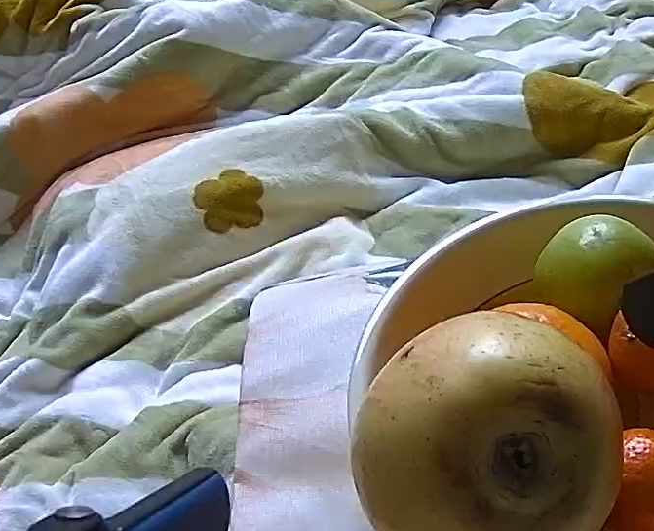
Query: How far does the camera sit from the spot at pixel [371, 305]? In millimetres, please.
Result: 310
Query: I need to know: is the spot at pixel [567, 122] over 1500 millimetres from the camera? (yes/no)
Result: no
Query: Let me know the depth of the spot at pixel [20, 478]. In millimetres, please.
Result: 499
